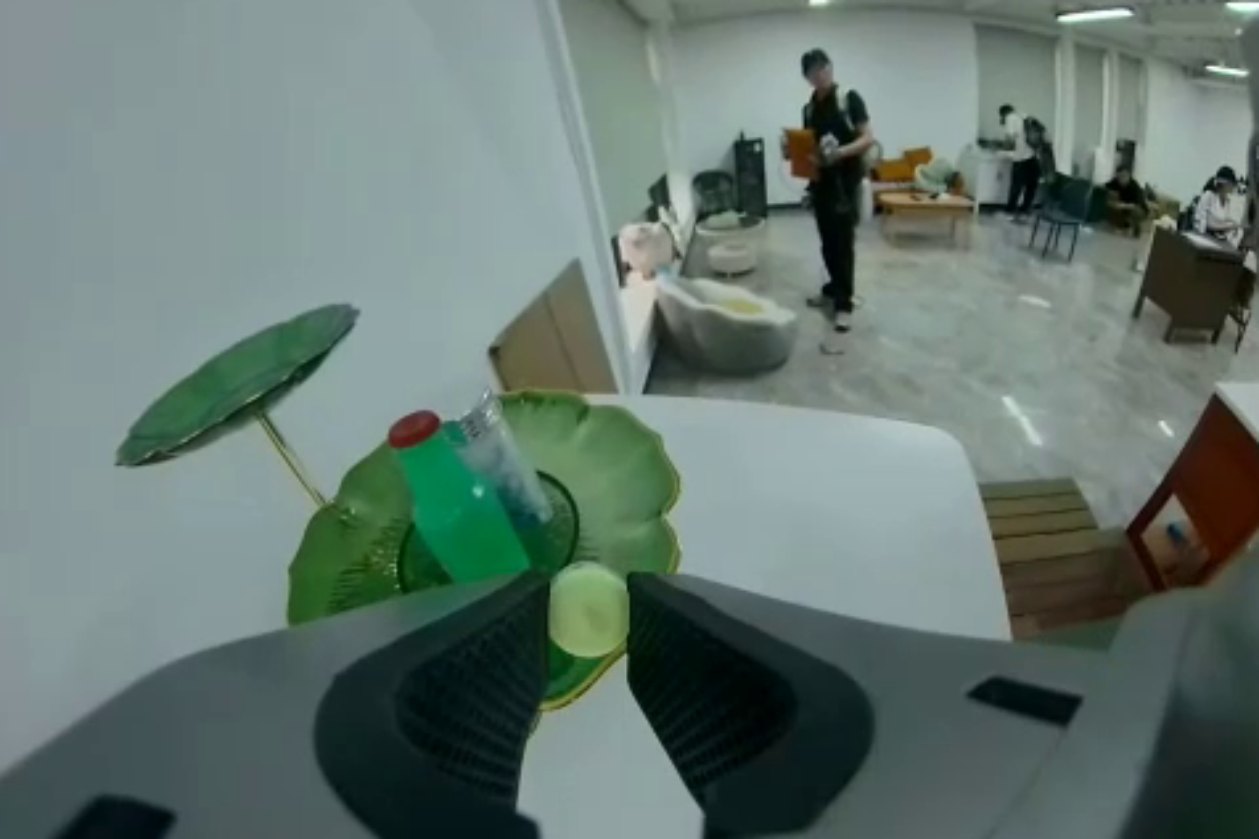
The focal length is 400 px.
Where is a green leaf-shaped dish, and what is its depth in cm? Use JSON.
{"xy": [612, 480], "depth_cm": 20.8}
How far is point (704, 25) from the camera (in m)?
3.91
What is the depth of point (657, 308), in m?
2.60
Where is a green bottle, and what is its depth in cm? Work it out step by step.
Location: (464, 528)
Endpoints: (413, 519), (484, 483)
Size in the image = sqrt((484 - 413)^2 + (519 - 483)^2) = 80 px
Physical size: about 3.2 cm
Depth = focal length * physical size / size in the image = 400 * 3.2 / 80 = 16.0 cm
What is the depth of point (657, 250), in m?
2.89
